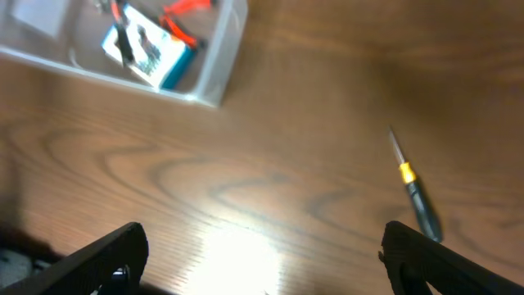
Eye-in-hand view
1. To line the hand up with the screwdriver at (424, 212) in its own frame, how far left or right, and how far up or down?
19.9 centimeters right, 13.5 centimeters down
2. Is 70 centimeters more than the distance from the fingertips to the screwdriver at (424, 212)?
yes
